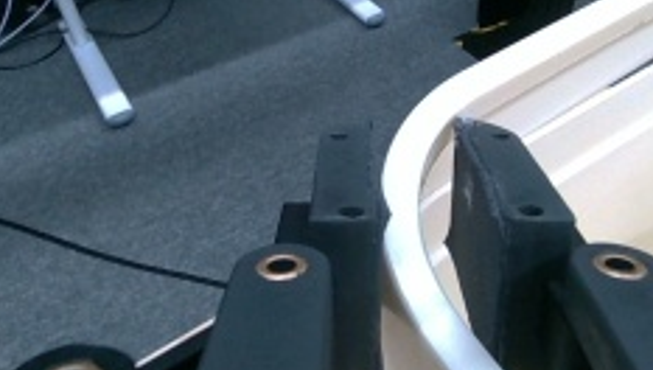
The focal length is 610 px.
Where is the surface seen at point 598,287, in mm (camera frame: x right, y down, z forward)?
(30, 11, 66)

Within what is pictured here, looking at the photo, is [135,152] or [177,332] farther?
[135,152]

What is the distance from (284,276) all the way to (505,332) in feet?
0.100

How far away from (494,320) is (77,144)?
1.496 metres

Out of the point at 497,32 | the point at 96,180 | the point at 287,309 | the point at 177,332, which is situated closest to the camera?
the point at 287,309

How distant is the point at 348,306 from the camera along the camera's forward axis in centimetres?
8.0

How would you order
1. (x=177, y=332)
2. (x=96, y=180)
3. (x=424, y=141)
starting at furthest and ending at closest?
(x=96, y=180) → (x=177, y=332) → (x=424, y=141)

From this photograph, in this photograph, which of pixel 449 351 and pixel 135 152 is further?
pixel 135 152

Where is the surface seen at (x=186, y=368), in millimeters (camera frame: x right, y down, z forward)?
(-15, 20, 69)

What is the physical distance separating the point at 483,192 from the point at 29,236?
4.432 ft

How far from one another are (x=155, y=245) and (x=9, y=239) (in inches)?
11.91

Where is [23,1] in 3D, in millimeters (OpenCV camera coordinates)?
(-845, -515, 1700)

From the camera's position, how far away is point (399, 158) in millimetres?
105

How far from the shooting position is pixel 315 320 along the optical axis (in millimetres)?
63

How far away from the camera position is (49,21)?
1733mm

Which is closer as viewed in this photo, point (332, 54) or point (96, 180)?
point (96, 180)

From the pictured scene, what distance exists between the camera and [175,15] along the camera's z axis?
5.816 ft

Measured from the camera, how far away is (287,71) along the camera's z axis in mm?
1580

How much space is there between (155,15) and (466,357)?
1.851 metres

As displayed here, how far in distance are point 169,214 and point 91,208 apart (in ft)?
0.566

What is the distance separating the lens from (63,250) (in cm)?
125.2

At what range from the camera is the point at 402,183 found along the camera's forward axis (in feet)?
0.324

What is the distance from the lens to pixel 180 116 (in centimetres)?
148.8
